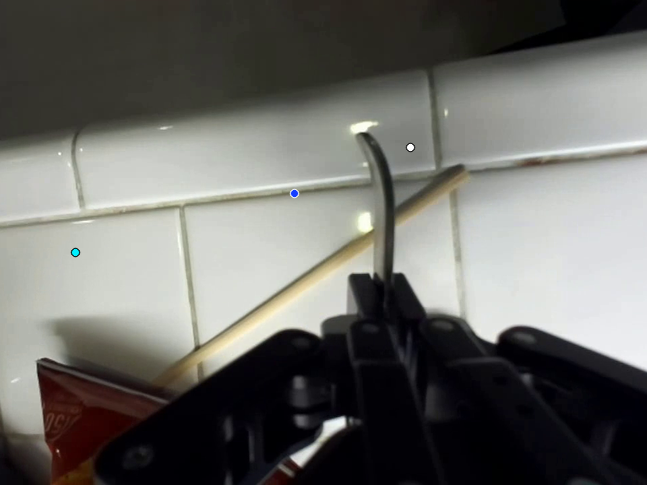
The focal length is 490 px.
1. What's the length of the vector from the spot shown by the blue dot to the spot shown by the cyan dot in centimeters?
10.9 centimeters
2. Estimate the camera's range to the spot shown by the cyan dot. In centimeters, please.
22.3 centimeters
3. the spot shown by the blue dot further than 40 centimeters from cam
no
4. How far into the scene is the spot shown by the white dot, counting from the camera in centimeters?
18.8 centimeters
